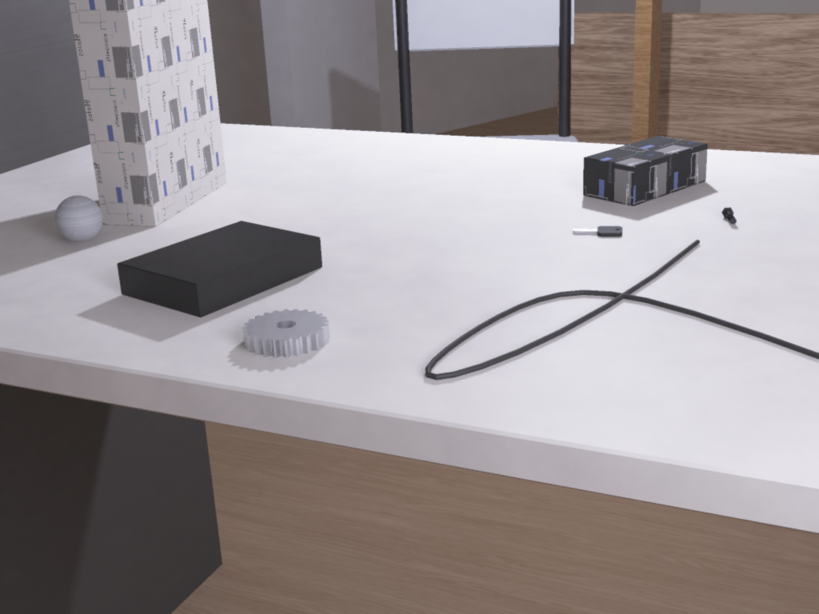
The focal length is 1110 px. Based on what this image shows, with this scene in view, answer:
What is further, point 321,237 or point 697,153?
point 697,153

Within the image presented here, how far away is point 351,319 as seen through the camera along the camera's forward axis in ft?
2.68

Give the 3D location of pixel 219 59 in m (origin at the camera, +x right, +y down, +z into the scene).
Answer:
(-0.707, -0.921, 4.112)

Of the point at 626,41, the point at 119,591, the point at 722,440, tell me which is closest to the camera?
the point at 722,440

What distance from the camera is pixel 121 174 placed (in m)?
1.05

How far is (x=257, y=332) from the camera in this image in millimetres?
766

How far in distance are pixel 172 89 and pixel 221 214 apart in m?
0.13

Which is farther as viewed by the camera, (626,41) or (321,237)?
(626,41)

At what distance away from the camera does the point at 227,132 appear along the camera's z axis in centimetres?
146.7

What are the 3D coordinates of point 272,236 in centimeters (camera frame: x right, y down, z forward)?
(-11.5, -5.9, 92.7)

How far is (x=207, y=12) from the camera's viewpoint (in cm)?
114.4

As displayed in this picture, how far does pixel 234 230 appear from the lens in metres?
0.95

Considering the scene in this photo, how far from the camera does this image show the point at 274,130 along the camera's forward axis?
4.800 feet

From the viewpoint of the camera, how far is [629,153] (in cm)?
109.2

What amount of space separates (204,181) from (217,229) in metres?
0.22

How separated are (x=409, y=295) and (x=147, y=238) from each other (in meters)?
0.30

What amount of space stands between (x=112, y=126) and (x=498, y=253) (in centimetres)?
38.7

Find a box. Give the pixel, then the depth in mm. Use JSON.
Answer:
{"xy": [645, 170], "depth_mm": 1055}
